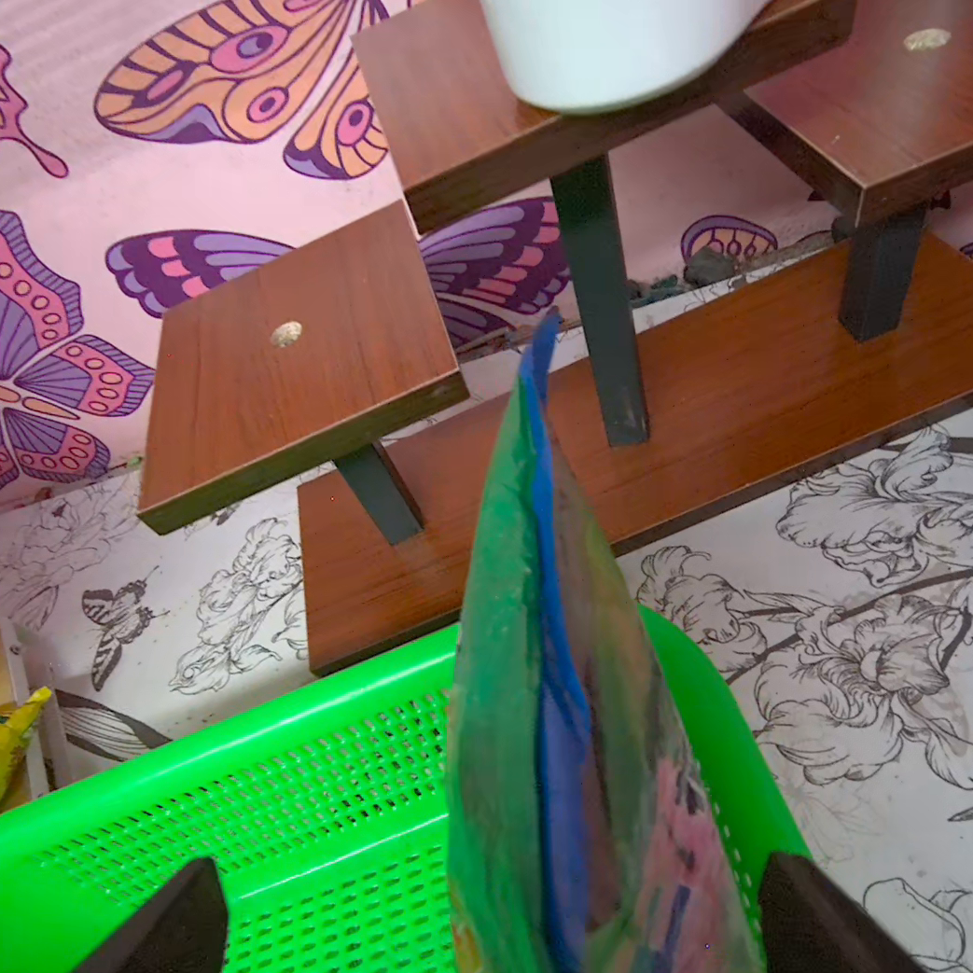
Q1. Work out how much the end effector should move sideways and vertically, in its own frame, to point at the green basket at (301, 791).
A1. left 9 cm / down 15 cm

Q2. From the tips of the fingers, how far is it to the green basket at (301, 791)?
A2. ~23 cm

